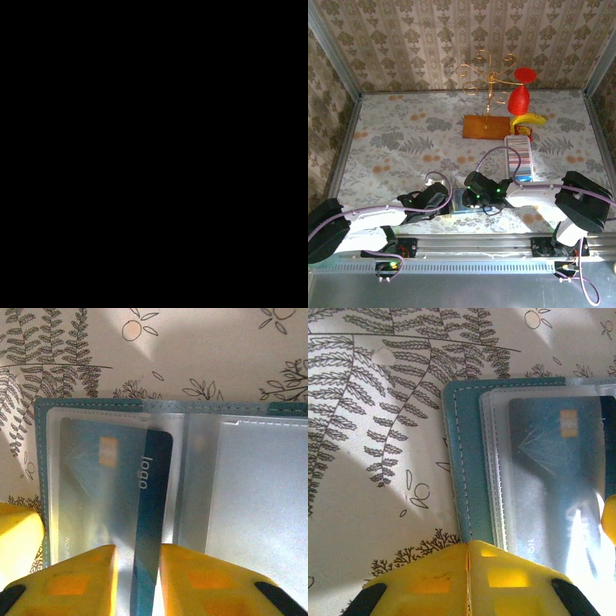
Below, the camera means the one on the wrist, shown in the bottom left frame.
How far does the TCP still need to travel forward to reach the level of the dark blue credit card at (149,513) (inches)?

0.2 in

For the tool to point directly at the dark blue credit card at (149,513), does it move up or down in the camera picture?
A. down
B. up

B.

